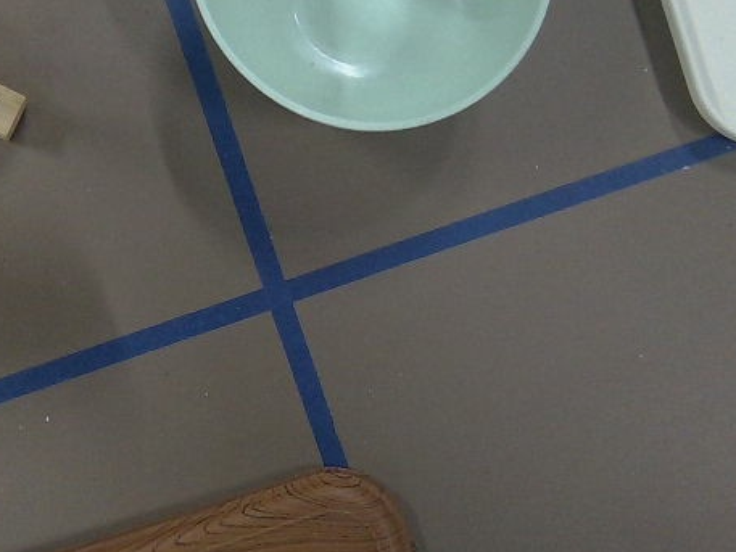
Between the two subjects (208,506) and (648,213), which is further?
(648,213)

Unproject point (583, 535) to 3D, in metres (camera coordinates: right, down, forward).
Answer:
(0.094, 0.114, 0.338)

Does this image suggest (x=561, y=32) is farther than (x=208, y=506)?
Yes

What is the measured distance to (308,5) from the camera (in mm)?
315

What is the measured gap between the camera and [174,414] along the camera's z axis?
0.315 m

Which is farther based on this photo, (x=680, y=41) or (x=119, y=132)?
(x=680, y=41)

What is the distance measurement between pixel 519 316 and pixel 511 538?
0.097 metres

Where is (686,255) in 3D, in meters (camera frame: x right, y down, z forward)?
(0.142, -0.010, 0.345)

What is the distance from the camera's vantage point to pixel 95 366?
311 mm

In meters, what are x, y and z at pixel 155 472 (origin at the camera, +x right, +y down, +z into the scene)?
(-0.090, 0.083, 0.313)

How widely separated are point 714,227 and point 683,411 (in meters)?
0.083

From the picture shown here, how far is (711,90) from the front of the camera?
34.2cm

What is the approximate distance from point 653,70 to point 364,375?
0.188 meters

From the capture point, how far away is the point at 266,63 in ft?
0.945

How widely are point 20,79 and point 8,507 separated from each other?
181mm

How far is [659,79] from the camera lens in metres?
0.344

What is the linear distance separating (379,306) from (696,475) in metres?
0.160

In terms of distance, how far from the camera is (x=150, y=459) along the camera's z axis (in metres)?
0.313

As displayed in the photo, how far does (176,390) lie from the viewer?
0.315 meters

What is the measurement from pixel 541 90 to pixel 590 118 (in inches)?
0.98

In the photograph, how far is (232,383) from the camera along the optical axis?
1.045 feet
